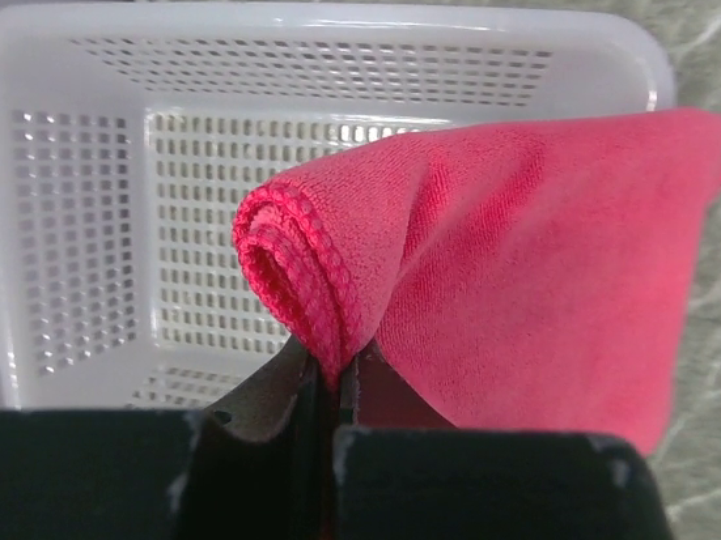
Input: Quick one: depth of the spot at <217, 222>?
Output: Roughly 366 millimetres.
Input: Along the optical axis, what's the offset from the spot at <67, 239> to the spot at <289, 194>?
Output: Close to -220 millimetres.
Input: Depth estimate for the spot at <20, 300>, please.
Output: Somewhere near 302 millimetres.
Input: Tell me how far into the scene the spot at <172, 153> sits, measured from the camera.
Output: 365 millimetres.
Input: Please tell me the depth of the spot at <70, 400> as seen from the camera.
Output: It's 337 millimetres away.
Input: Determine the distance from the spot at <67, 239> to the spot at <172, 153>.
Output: About 92 millimetres, straight-line.
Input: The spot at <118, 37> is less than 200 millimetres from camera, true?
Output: No
